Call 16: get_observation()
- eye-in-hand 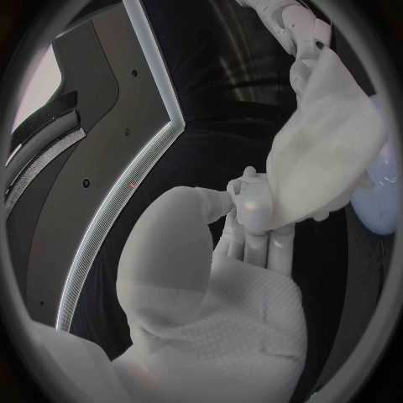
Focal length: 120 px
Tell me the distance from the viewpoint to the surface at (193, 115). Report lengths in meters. 1.39 meters
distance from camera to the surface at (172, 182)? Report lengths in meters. 1.04 meters
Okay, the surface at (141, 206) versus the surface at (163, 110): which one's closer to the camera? the surface at (141, 206)
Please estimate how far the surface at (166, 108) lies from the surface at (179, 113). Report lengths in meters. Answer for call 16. 0.22 meters
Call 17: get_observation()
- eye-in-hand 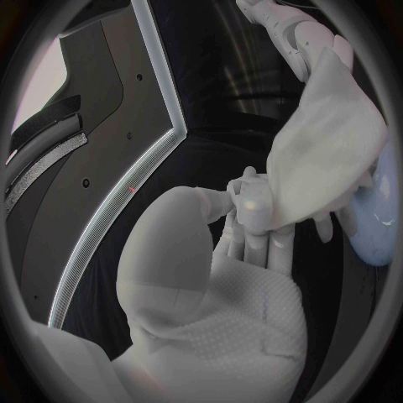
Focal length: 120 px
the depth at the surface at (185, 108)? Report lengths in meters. 1.37 meters
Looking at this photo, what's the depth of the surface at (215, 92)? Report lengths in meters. 1.04 meters
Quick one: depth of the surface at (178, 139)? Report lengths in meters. 1.48 meters
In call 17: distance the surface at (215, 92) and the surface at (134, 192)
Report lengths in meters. 1.29 meters
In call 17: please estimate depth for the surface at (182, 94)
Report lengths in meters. 1.26 meters
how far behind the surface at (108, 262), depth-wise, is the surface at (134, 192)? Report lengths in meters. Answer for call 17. 0.37 meters
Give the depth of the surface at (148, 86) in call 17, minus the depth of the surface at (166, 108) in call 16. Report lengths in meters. -0.28 meters
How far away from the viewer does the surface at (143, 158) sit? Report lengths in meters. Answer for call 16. 1.19 meters
